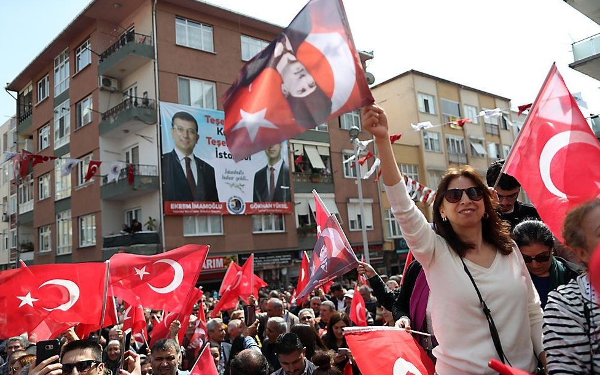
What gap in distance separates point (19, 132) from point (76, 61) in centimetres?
969

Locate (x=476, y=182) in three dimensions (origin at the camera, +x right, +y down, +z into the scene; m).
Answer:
(0.94, -0.03, 2.60)

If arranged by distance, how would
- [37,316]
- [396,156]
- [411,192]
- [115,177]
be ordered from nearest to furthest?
[37,316] → [411,192] → [115,177] → [396,156]

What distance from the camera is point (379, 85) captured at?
37444mm

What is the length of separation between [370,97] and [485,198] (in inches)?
32.5

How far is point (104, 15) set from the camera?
25025mm

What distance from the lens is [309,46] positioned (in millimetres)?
2910

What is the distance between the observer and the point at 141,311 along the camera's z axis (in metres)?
7.19

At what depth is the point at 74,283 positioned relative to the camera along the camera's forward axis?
17.1ft

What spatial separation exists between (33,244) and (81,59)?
1337 cm

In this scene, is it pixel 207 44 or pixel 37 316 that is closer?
pixel 37 316

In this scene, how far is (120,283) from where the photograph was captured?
20.3 ft

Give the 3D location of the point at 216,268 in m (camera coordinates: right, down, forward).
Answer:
(-3.91, 3.79, 22.87)

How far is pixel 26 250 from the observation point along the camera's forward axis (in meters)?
32.7

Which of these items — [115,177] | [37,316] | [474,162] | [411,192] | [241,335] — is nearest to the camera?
[37,316]

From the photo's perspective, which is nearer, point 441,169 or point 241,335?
point 241,335

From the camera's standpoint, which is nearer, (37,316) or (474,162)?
(37,316)

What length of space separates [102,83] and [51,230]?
33.2 feet

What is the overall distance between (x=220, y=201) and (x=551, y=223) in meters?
20.9

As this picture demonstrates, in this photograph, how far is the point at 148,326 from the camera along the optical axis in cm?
1058

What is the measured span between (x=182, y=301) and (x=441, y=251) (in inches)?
171

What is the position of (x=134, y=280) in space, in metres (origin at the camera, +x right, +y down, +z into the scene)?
(-2.11, 1.18, 6.22)

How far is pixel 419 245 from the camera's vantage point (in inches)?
94.9
